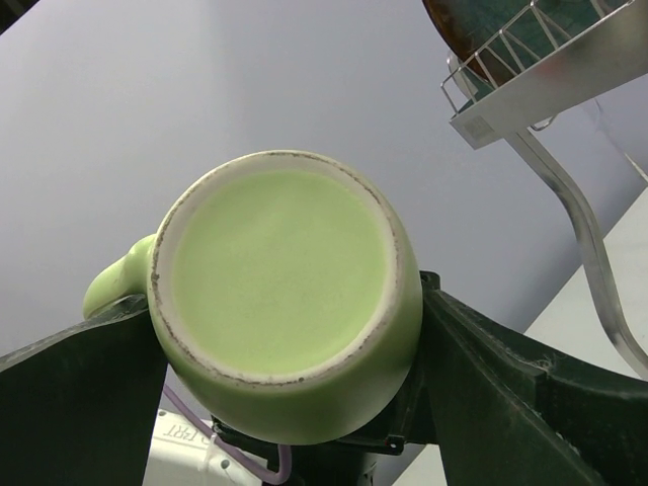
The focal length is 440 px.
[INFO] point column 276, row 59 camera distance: 71.0 centimetres
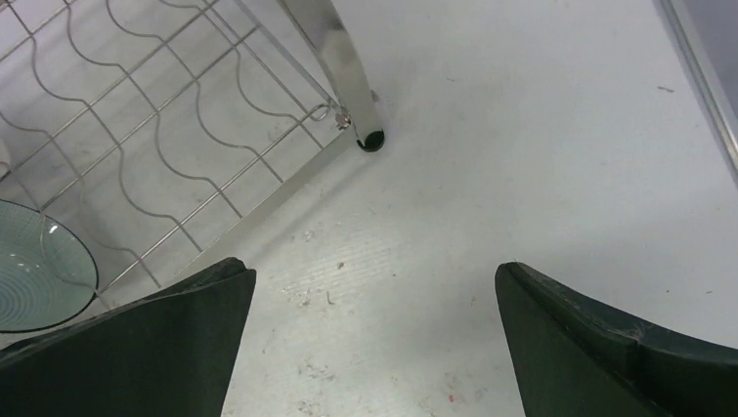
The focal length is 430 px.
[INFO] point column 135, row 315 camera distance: 9.2 centimetres
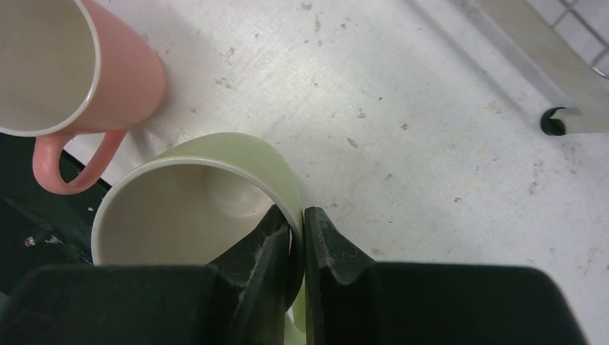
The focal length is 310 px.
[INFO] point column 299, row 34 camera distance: 24.6 centimetres
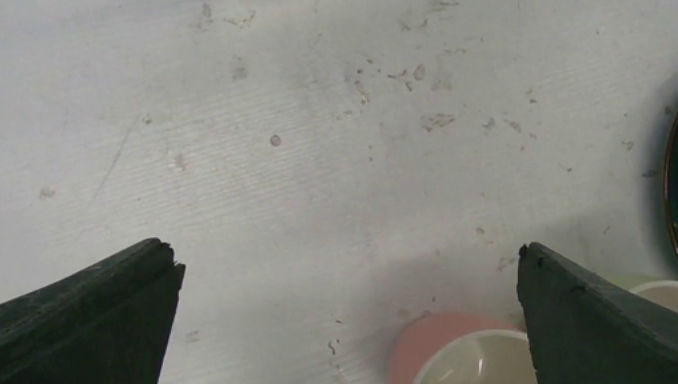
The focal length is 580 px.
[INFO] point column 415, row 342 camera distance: 30.7 centimetres
